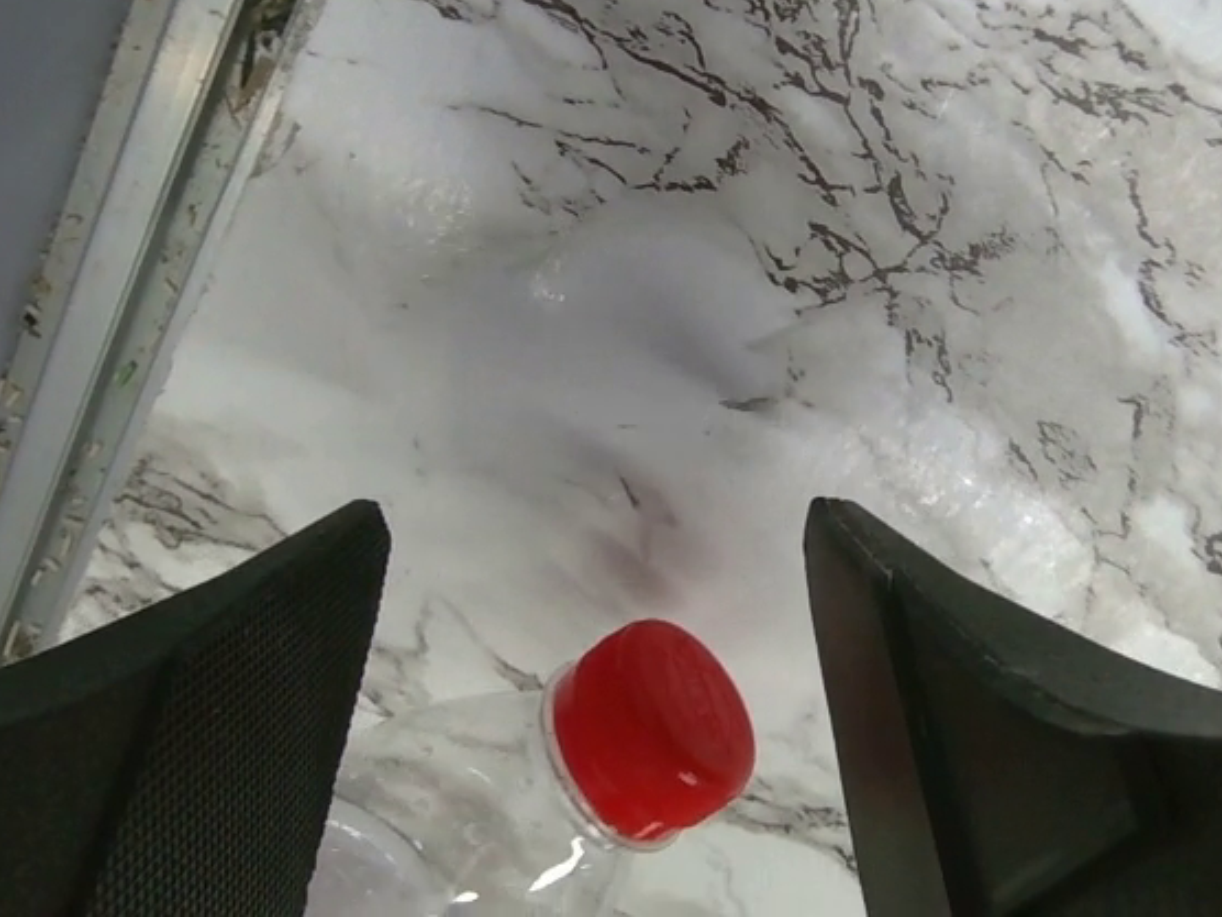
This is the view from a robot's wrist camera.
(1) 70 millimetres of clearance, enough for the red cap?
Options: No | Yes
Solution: Yes
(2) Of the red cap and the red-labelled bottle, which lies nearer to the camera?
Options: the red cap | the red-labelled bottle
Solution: the red cap
